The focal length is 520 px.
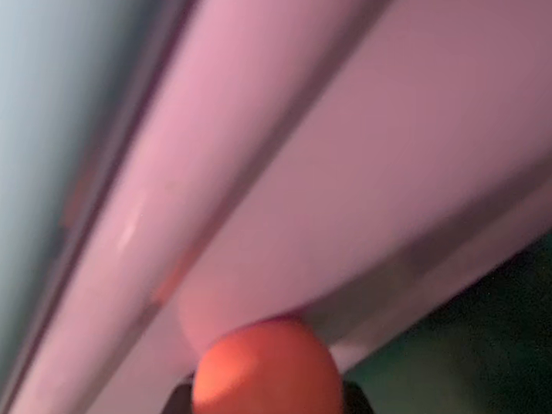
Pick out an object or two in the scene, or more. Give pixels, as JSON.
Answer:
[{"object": "bottom drawer", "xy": [460, 71]}]

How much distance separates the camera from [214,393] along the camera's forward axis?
85mm

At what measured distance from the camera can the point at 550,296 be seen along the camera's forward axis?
93 millimetres

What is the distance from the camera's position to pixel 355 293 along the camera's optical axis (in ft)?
0.30

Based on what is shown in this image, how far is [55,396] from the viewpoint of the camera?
3.44 inches

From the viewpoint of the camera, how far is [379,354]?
0.403 ft

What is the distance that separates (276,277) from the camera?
80mm

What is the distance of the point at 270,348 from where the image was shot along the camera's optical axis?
0.09 metres

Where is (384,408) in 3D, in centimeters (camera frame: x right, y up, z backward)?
(2.3, -4.0, -12.2)

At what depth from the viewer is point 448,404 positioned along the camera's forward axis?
0.358 feet

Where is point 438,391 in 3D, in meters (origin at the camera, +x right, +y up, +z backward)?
(0.032, -0.033, -0.111)
